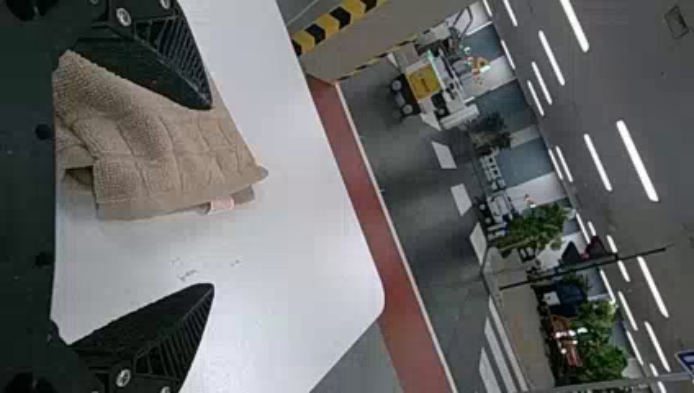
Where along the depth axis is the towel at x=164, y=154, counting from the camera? 24.8 centimetres.
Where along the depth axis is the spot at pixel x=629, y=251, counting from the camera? 775.9 centimetres.
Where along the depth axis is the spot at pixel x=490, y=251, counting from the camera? 762.9 centimetres.
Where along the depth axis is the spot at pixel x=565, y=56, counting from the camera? 655.1 centimetres.
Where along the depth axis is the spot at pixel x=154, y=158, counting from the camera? 24.3 centimetres.
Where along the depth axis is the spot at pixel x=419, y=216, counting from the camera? 421.2 centimetres.
